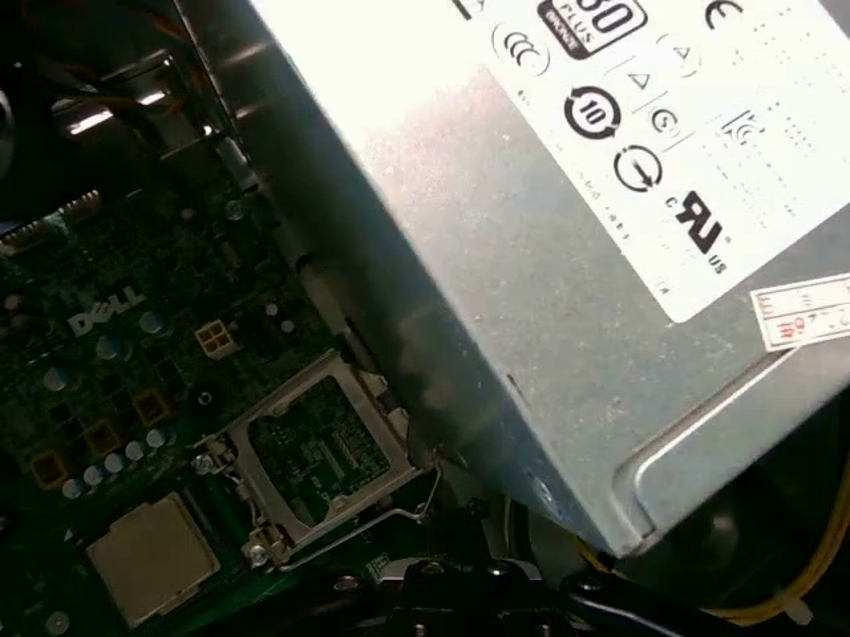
- Facing the same way as the lens, would the cpu @ 153,556 be off to your left or right? Return JSON.
- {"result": "left"}
- Cropping away the half of the image without the part of the large grey power supply box @ 558,226, which half would be kept, right or left? Return JSON.
- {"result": "right"}
- Would rotating the camera to the left push the cpu @ 153,556 further from the centre of view? Return JSON.
- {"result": "no"}
